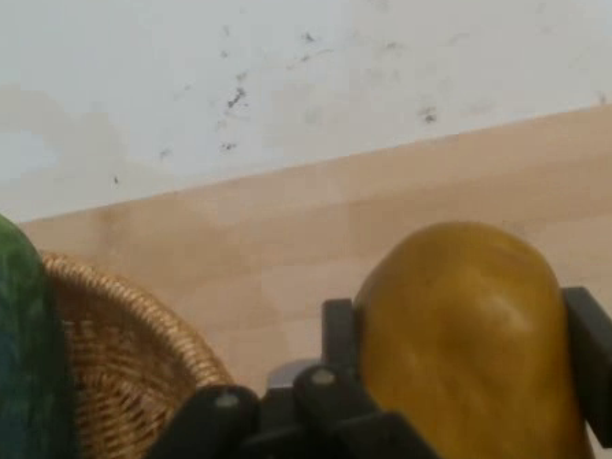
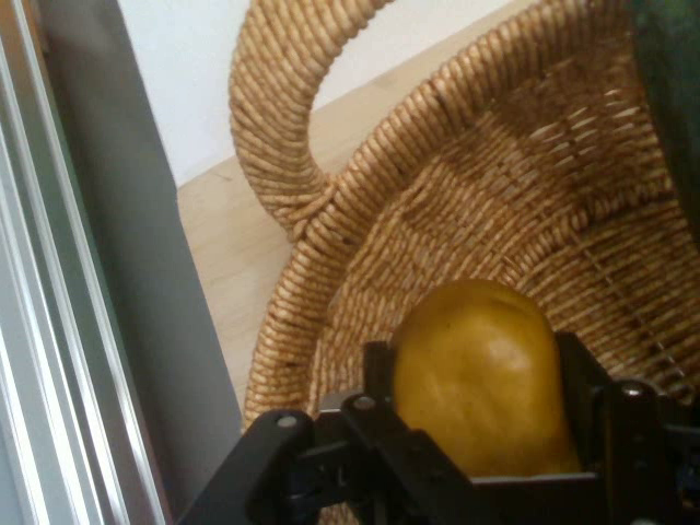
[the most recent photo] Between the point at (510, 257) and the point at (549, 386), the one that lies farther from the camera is the point at (510, 257).
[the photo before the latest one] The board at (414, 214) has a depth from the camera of 14.1 inches.
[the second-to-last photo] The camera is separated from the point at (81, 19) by 18.4 inches.
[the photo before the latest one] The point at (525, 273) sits 6.8 inches from the camera.
